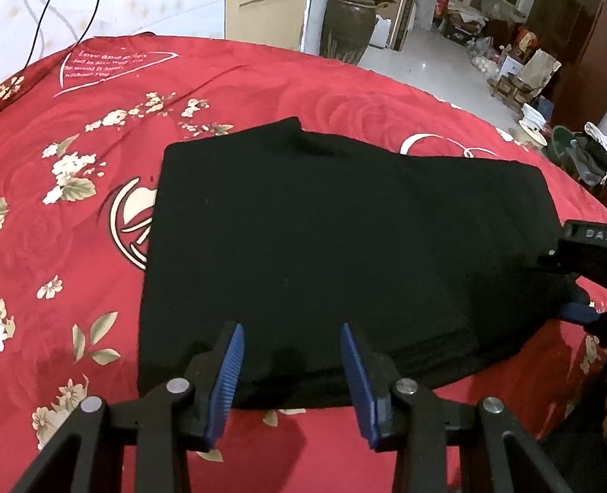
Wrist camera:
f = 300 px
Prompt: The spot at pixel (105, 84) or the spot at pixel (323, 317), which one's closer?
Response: spot at pixel (323, 317)

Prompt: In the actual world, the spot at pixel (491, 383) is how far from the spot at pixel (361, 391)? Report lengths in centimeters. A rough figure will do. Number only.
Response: 16

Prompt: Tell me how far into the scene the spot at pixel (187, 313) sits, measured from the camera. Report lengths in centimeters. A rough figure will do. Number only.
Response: 17

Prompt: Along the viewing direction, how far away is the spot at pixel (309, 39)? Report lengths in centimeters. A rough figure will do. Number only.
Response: 154

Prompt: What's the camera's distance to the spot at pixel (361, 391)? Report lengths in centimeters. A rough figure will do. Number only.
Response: 8

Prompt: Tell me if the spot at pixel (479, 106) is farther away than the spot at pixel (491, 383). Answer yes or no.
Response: yes

